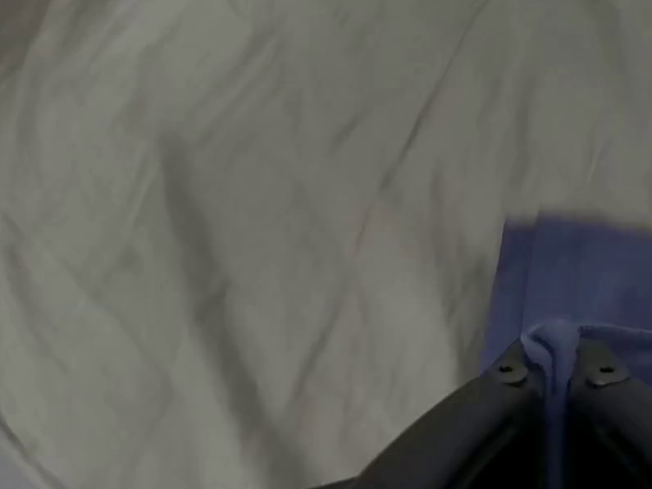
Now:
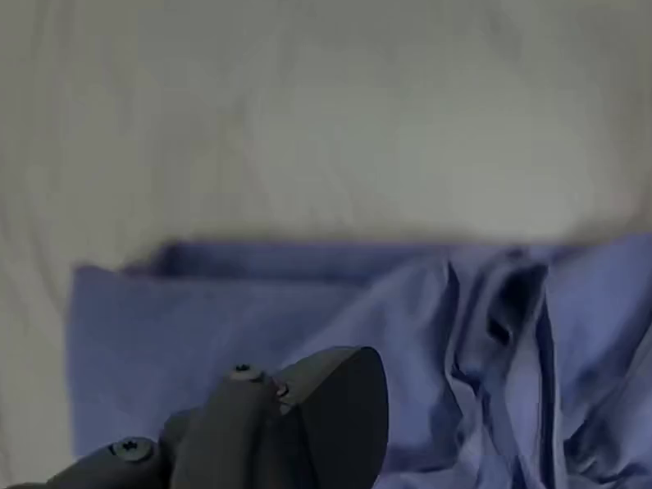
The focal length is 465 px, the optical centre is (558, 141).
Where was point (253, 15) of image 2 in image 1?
out of view
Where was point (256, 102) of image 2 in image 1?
out of view
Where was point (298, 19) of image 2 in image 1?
out of view
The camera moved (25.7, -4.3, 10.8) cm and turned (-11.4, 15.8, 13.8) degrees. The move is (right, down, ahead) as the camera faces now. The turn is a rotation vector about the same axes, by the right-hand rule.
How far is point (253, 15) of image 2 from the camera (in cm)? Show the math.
Same point in image 1: out of view, so can't triangulate
Depth by eye ~ 21.3 cm
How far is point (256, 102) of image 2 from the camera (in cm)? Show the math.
Same point in image 1: out of view, so can't triangulate
Depth by eye ~ 19.5 cm
